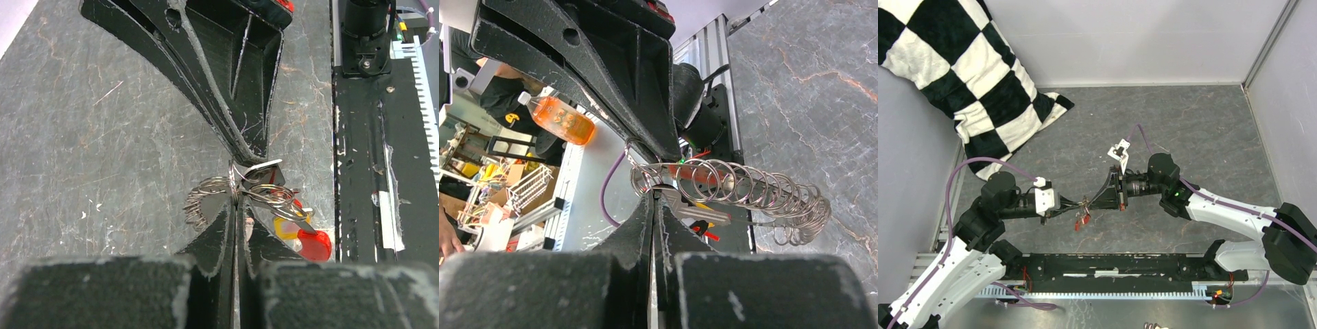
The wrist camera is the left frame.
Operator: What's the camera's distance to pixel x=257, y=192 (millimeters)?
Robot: Approximately 150 millimeters.
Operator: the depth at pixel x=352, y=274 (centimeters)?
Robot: I'd say 3.1 centimeters.
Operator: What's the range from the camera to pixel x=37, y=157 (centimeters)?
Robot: 52.0 centimeters.
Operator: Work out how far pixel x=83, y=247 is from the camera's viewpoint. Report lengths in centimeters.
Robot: 41.9 centimeters, roughly.
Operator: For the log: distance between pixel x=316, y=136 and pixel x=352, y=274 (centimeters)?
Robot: Best guess: 39.9 centimeters.
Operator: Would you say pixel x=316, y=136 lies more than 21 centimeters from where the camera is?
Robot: yes
